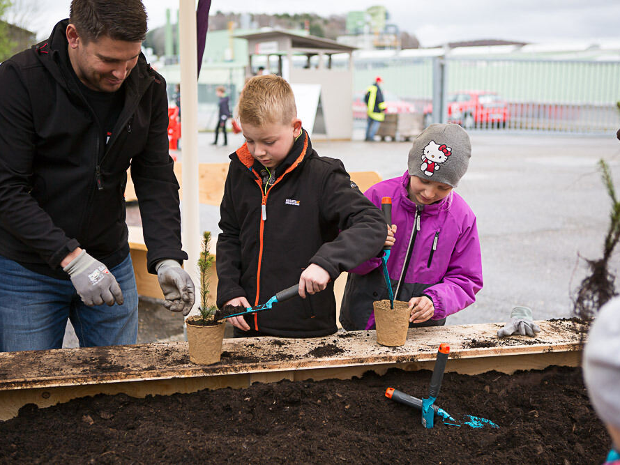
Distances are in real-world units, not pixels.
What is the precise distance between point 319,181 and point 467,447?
3.03 feet

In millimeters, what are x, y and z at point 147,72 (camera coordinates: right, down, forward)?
(-508, -499, 1856)

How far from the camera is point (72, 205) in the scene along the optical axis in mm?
1818

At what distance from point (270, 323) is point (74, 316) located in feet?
2.23

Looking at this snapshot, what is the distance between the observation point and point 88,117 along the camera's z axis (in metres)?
1.75

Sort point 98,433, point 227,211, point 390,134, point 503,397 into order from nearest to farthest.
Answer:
1. point 98,433
2. point 503,397
3. point 227,211
4. point 390,134

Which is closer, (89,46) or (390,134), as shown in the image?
(89,46)

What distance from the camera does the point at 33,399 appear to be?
1.63 meters

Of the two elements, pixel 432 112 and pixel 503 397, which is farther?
pixel 432 112

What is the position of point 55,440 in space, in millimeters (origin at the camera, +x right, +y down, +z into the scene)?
(-631, 517, 1468)

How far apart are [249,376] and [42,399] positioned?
1.88 ft

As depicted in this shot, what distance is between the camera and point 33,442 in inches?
57.6

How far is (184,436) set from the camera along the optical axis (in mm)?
1489

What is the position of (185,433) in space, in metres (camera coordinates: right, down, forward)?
(-0.31, 0.51, 1.51)

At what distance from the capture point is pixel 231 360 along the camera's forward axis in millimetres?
1768

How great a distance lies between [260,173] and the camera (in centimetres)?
199

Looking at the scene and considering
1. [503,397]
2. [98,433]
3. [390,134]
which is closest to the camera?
[98,433]

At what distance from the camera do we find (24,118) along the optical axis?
5.46 feet

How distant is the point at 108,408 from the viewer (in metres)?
1.61

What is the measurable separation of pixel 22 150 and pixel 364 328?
4.39 ft

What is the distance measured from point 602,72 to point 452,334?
62.4 ft

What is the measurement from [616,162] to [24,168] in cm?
1364

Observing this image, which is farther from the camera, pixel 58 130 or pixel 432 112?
pixel 432 112
